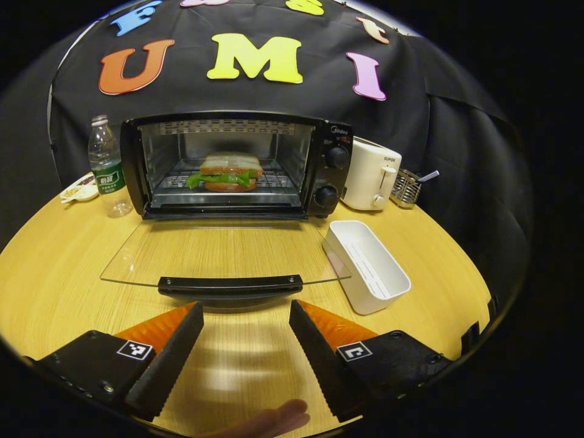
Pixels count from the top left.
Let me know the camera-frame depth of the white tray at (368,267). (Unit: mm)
approx. 274 millimeters
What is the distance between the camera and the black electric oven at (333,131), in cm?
approx. 25.9 centimeters
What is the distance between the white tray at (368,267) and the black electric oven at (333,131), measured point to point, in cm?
approx. 23.3 centimeters
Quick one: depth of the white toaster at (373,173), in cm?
approx. 37.6 centimeters
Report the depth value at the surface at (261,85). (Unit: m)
approx. 0.528 meters
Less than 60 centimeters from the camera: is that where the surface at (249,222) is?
yes
